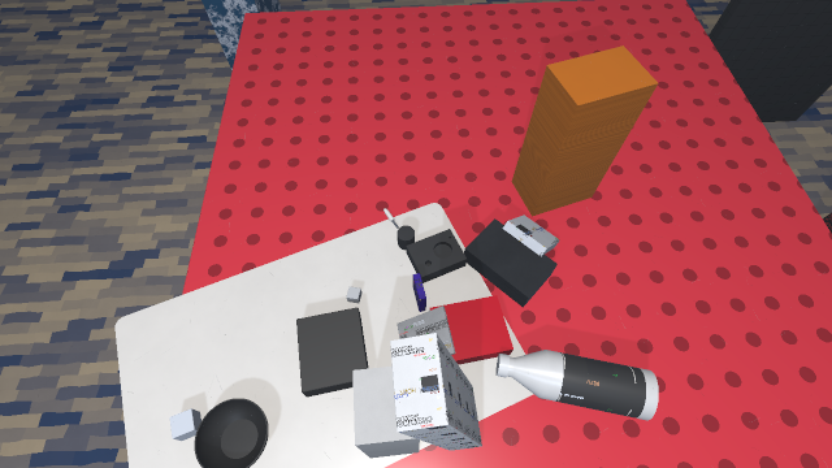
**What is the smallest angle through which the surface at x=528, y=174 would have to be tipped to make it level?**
90 deg.

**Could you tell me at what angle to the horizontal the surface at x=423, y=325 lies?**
29 deg.

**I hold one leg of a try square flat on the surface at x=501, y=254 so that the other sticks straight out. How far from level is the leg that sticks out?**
90 deg.

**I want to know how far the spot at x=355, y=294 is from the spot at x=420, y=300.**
104 mm.

